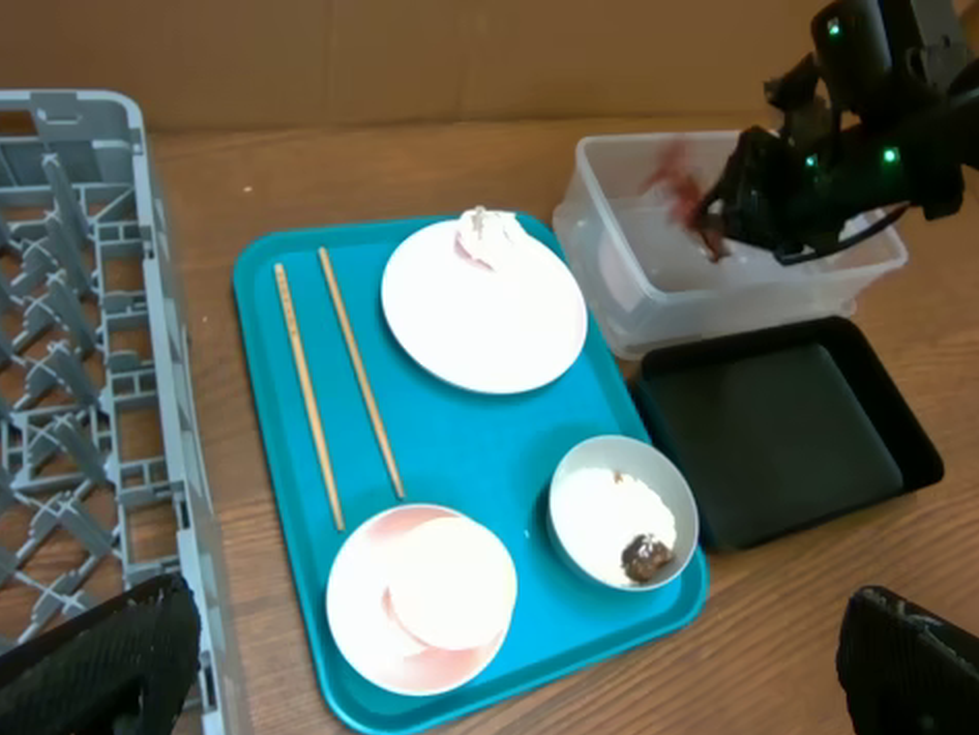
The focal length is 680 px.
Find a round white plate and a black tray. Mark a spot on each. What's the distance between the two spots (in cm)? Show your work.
Round white plate: pixel (489, 324), depth ≈ 60.4 cm
Black tray: pixel (775, 410), depth ≈ 64.7 cm
Difference in the image plane ≈ 28.4 cm
Depth difference = 64.7 − 60.4 = 4.3 cm
Straight-line distance = √(difference in the image plane² + depth difference²) = √(28.4² + 4.3²) = 28.7 cm
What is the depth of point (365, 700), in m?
0.43
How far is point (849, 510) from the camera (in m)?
0.58
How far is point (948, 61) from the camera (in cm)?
38.0
